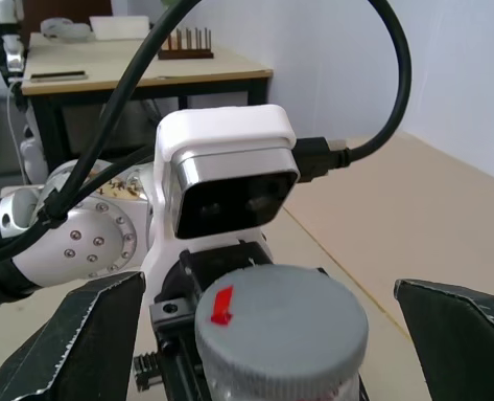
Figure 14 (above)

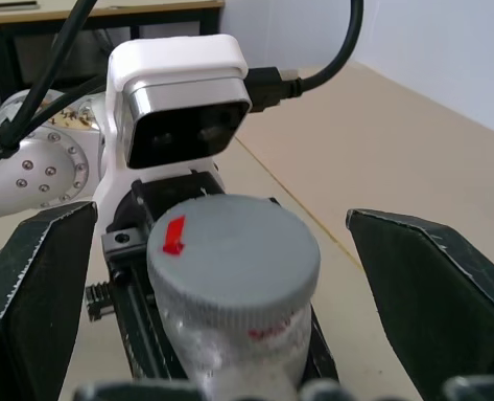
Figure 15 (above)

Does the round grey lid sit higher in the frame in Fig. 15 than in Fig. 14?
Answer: yes
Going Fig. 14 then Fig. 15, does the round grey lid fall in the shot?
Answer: no
